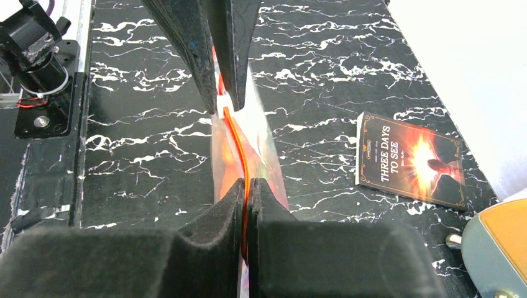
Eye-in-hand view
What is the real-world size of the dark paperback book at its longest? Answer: Estimated 0.210m.
